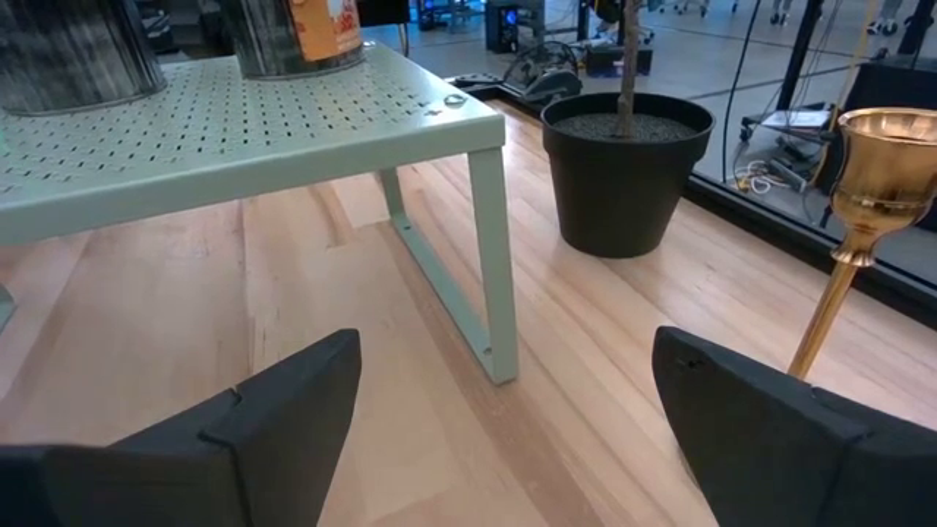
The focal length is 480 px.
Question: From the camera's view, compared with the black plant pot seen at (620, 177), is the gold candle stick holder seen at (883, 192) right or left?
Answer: right

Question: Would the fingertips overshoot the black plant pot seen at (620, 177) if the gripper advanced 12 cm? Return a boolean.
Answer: false

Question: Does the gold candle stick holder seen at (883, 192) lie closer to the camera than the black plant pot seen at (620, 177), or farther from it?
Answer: closer

